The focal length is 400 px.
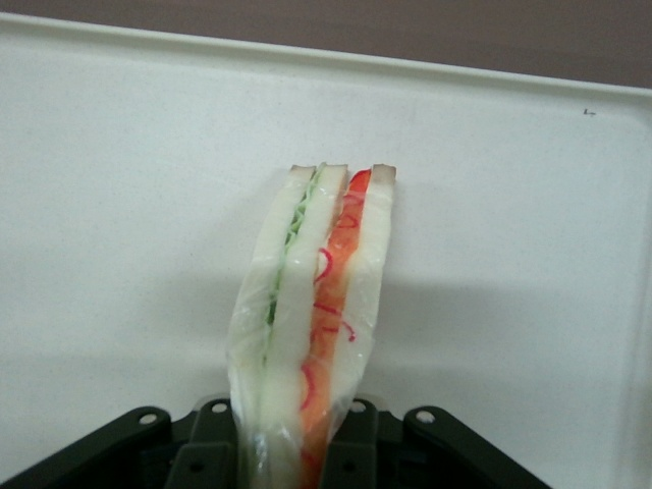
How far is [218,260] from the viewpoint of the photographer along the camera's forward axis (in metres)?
0.20

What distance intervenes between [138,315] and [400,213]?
141 mm

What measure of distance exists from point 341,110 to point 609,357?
193 millimetres

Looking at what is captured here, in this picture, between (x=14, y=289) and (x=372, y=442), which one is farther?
(x=14, y=289)

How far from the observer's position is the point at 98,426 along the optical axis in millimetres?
197

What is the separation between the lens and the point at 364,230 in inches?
5.75

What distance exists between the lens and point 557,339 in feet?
0.69

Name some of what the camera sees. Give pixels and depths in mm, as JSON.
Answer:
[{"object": "sandwich", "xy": [310, 294], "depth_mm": 128}, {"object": "tray", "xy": [121, 204], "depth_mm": 191}]

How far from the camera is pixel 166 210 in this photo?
0.632 feet

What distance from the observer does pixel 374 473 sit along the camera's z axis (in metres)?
0.08

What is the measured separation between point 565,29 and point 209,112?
18.5cm

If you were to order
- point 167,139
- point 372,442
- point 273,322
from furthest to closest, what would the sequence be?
point 167,139 > point 273,322 > point 372,442

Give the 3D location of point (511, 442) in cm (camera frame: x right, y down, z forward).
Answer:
(9.8, 10.4, 21.1)

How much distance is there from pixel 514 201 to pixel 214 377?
0.584ft

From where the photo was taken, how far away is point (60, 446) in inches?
7.74

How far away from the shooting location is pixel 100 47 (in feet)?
0.61

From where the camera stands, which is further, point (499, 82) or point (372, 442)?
point (499, 82)

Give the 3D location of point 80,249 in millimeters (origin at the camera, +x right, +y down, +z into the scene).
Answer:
(-121, 0, 191)
